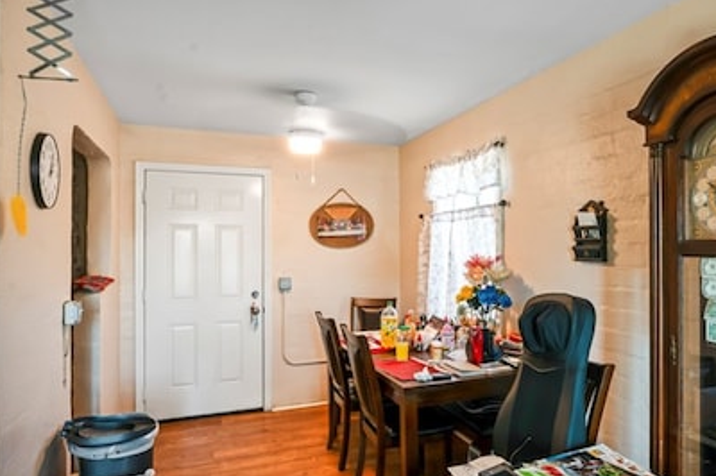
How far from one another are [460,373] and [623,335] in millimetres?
796

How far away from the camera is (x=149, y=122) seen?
13.5 feet

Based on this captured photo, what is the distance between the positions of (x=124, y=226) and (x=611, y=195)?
11.7 ft

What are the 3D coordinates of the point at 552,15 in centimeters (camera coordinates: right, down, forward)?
(84, -96, 205)

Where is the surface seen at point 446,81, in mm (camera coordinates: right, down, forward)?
(545, -934, 2930)

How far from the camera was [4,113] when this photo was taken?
5.69 ft

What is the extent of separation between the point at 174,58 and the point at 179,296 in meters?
2.09

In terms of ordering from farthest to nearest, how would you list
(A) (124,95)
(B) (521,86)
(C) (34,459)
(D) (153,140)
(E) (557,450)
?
(D) (153,140) > (A) (124,95) > (B) (521,86) > (C) (34,459) > (E) (557,450)

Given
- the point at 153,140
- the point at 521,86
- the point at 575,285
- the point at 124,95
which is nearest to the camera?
the point at 575,285

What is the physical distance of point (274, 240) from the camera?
4.42m

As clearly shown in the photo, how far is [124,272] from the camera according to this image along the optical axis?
13.4 ft

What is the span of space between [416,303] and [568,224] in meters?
2.04

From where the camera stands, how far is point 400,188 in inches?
186

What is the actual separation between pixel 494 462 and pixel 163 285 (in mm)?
3223

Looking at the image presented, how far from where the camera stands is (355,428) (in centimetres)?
380

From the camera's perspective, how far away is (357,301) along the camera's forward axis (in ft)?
14.4

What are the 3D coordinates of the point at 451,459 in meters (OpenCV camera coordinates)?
(0.59, 1.36, 2.94)

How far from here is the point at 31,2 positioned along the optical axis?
2.00 m

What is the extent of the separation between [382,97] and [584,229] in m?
1.62

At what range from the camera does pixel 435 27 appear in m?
2.23

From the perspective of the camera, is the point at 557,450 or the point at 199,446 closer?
the point at 557,450

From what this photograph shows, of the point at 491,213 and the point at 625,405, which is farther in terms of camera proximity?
the point at 491,213

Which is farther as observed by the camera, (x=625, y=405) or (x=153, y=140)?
(x=153, y=140)
